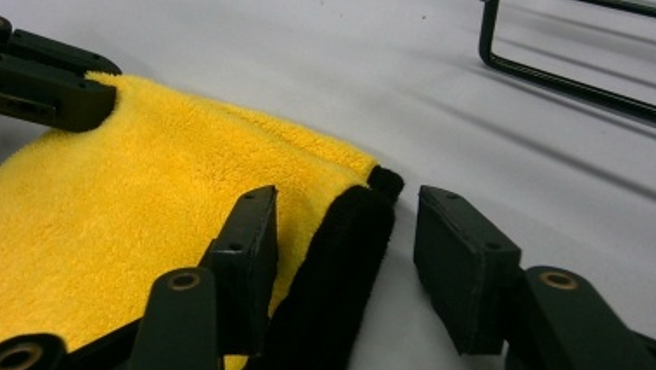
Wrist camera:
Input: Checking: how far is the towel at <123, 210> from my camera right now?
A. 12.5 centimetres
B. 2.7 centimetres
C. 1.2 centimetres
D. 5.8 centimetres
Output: A
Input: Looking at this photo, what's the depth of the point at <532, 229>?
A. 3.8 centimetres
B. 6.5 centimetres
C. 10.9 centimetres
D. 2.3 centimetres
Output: C
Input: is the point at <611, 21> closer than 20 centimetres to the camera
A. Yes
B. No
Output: A
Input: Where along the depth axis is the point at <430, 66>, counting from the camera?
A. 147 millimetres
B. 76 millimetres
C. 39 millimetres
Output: A
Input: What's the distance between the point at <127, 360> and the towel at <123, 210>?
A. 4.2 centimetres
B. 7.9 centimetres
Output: B
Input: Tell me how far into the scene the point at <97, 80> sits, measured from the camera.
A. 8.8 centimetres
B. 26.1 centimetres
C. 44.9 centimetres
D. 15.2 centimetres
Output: D
